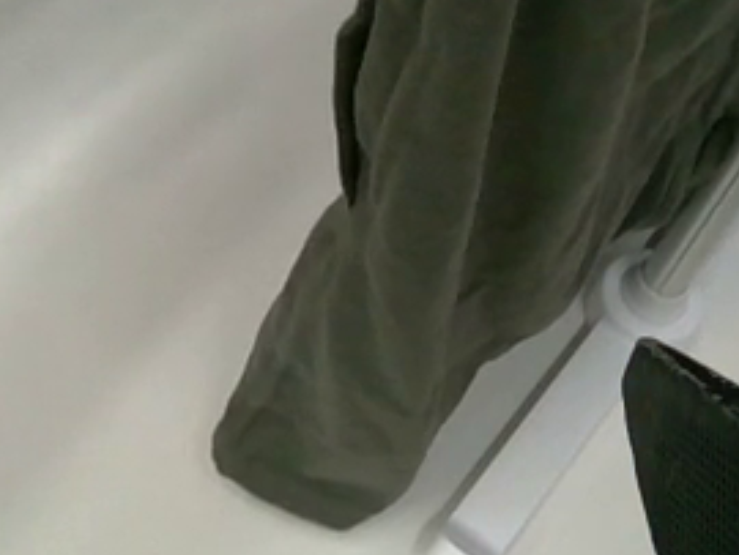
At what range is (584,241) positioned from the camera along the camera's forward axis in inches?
14.80

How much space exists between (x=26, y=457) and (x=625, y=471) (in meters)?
0.297

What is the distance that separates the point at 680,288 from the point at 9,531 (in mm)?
349

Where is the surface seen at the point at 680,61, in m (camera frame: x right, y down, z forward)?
(0.102, -0.071, 0.353)

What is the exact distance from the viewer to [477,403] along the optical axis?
0.559 meters

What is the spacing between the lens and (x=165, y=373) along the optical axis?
546 mm

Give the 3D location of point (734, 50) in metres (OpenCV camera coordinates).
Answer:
(0.132, -0.083, 0.390)

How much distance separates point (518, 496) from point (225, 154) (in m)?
0.252

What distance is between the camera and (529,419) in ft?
1.774

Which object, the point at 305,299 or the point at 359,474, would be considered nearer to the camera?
the point at 305,299

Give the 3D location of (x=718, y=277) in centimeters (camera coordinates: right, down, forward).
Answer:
(19.7, -0.1, 61.7)

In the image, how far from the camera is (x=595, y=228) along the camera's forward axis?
0.404 meters

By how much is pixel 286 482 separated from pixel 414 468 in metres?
0.065

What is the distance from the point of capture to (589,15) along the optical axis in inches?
9.11

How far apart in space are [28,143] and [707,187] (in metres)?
0.368

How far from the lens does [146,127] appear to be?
61.9cm

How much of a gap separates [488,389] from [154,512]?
7.07 inches

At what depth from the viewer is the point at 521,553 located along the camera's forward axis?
0.525m

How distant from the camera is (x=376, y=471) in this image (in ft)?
1.472
